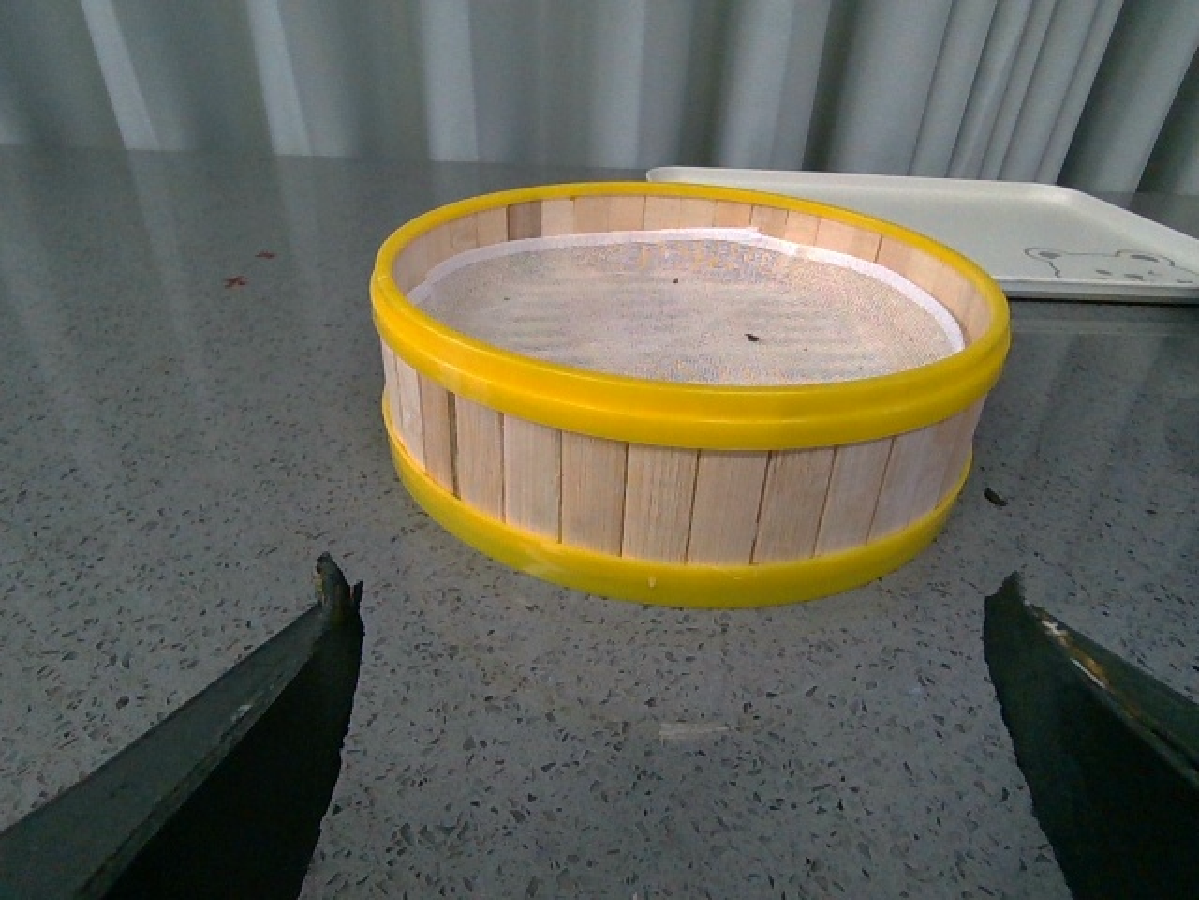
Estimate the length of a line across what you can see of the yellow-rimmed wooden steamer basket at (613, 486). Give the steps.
Actual size ≈ 17.7 cm
Edge pixels: (385, 361), (975, 427)
Size in pixels = √((975 - 385)² + (427 - 361)²) = 594 px
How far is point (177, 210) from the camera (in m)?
0.531
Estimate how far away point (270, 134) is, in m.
0.699
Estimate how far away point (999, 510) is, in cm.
25.6
